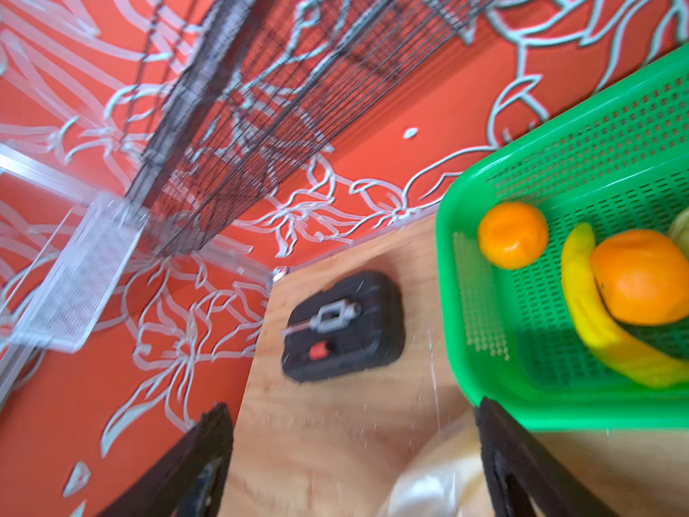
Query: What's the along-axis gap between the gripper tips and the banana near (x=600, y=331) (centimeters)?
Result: 13.3 centimeters forward.
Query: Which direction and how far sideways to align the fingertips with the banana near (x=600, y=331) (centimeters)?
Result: Looks like 21.7 centimeters to the right.
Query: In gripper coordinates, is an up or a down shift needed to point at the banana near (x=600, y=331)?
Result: Move down.
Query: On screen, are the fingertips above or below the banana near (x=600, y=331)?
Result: In the photo, the fingertips are below the banana near (x=600, y=331).
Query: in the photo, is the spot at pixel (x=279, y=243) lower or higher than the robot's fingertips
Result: The spot at pixel (x=279, y=243) is higher in the photo.
